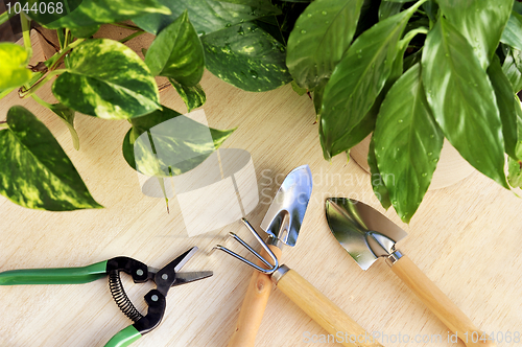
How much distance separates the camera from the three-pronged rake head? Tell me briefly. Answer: About 0.559 m from the camera.
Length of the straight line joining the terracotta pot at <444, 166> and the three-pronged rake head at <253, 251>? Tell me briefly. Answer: Somewhere around 0.193 m.
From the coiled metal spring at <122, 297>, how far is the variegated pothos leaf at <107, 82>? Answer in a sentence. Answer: I get 0.220 m.
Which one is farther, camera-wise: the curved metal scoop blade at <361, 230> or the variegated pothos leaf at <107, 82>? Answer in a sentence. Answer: The curved metal scoop blade is further away.
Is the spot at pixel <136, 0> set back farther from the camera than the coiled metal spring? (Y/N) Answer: N.
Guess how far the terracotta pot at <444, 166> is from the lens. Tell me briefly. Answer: Maybe 0.546 m.
